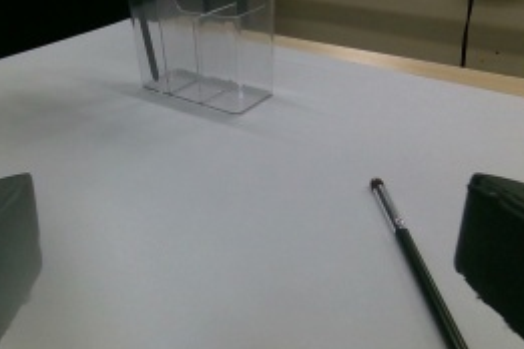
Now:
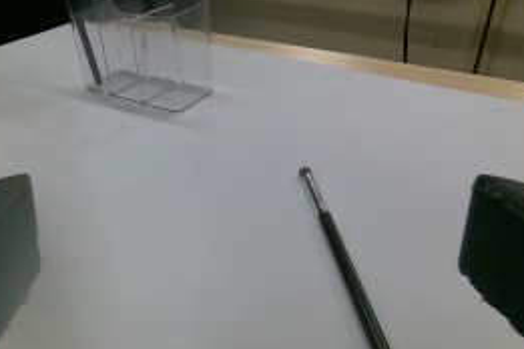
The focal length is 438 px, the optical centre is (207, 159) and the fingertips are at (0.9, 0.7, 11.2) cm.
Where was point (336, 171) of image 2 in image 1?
[406, 182]
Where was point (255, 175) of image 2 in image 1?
[322, 184]
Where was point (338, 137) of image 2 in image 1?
[408, 147]
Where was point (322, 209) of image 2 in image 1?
[398, 225]
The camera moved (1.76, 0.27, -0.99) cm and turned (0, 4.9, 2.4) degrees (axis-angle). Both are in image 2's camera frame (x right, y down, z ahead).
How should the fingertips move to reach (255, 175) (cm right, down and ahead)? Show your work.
Match in image 1: (322, 184)
Lens distortion: small
With the camera's turn undone = (322, 184) rotated by (0, -4.9, -2.4) degrees = (284, 180)
Shift in x = 284 - 255 = 29 px
Pixels from centre = 284 - 207 = 77 px
Depth = (focal length * move right - pixels from centre * move ahead) / shift = (438 * 1.76 - 77 * (-0.99)) / 29 = (770.88 - (-76.23)) / 29 = 847.11 / 29 = 29.2 cm
Right of the camera = (x - centre x) * depth / focal length = (255 - 207) * 29.2 / 438 = 3.2 cm
Down from the camera = (y - centre y) * depth / focal length = (175 - 159) * 29.2 / 438 = 1.1 cm
From the fingertips = (right, down, depth) - fingertips = (3.2, 1.1, 29.2) - (0.9, 0.7, 11.2) = (2.3, 0.4, 18.0) cm
If I closed now, would that point be between the fingertips? no
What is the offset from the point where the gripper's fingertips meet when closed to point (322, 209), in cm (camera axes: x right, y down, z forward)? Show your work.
Match in image 1: (398, 225)
Lens distortion: small
With the camera's turn undone = (398, 225) rotated by (0, -4.9, -2.4) degrees = (357, 216)
Shift in x = 357 - 322 = 35 px
Pixels from centre = 357 - 207 = 150 px
Depth = (focal length * move right - pixels from centre * move ahead) / shift = (438 * 1.76 - 150 * (-0.99)) / 35 = (770.88 - (-148.5)) / 35 = 919.38 / 35 = 26.3 cm
Right of the camera = (x - centre x) * depth / focal length = (322 - 207) * 26.3 / 438 = 6.9 cm
Down from the camera = (y - centre y) * depth / focal length = (209 - 159) * 26.3 / 438 = 3.0 cm
From the fingertips = (right, down, depth) - fingertips = (6.9, 3.0, 26.3) - (0.9, 0.7, 11.2) = (6.0, 2.3, 15.1) cm
If I closed now, would that point be between the fingertips? no
